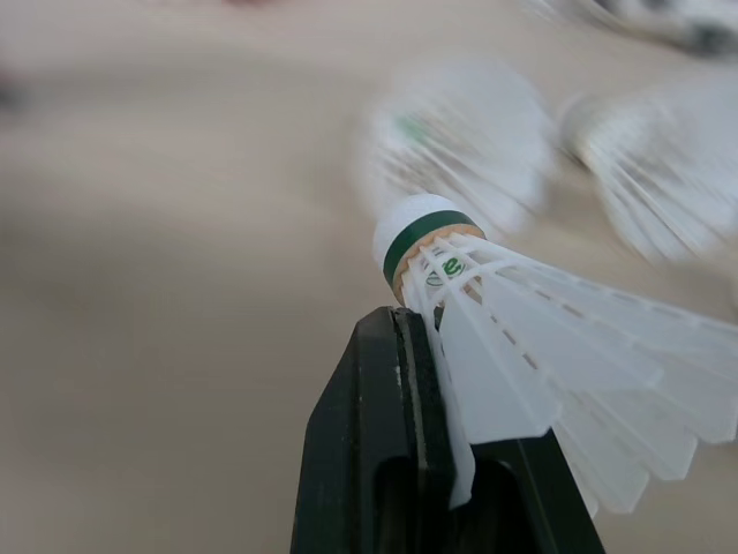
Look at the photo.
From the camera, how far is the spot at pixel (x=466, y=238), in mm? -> approximately 107 mm
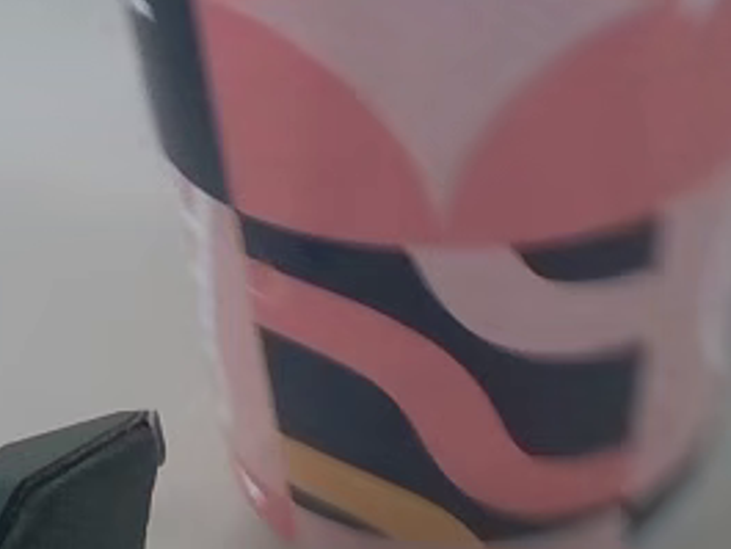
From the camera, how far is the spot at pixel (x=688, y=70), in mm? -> approximately 91 mm
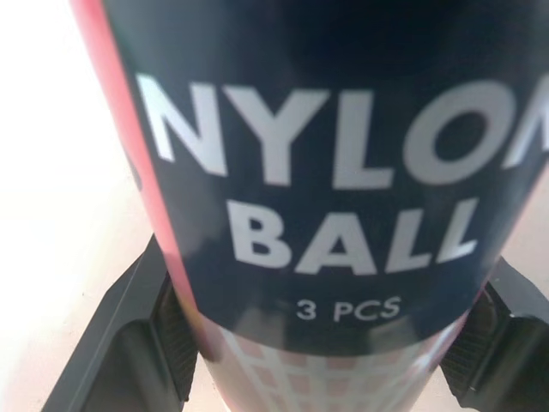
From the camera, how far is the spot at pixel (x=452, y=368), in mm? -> approximately 66 mm
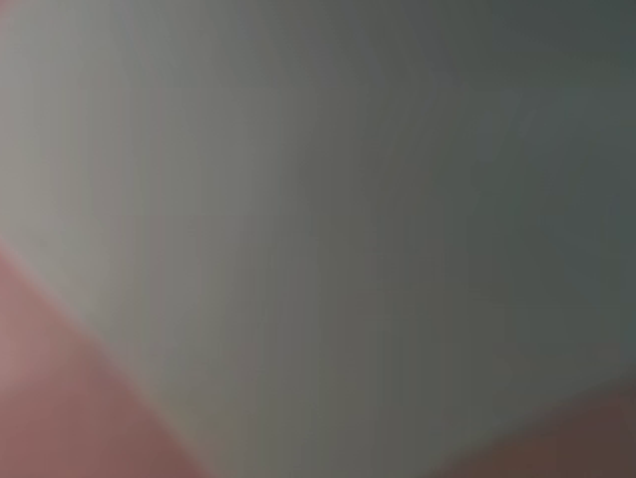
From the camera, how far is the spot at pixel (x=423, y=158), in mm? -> approximately 50 mm
